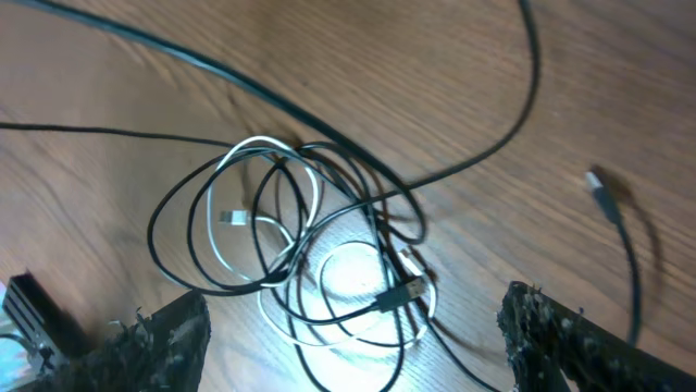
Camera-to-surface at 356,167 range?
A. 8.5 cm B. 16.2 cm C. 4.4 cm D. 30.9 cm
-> D
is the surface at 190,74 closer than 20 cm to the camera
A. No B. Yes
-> A
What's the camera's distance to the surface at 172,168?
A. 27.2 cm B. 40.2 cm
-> B
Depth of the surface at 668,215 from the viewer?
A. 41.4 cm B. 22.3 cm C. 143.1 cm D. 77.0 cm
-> B
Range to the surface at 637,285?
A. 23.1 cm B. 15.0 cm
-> A
